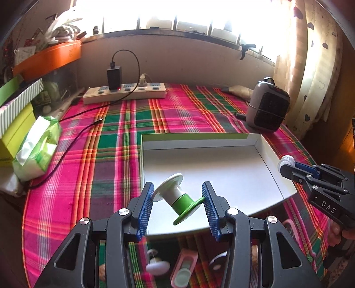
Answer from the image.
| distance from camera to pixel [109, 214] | 14.7 cm |
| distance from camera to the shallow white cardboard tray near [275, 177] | 21.3 cm |
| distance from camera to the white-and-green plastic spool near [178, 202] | 10.0 cm |
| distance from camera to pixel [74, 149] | 20.7 cm |
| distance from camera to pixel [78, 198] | 15.1 cm |
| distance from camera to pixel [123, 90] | 34.5 cm |
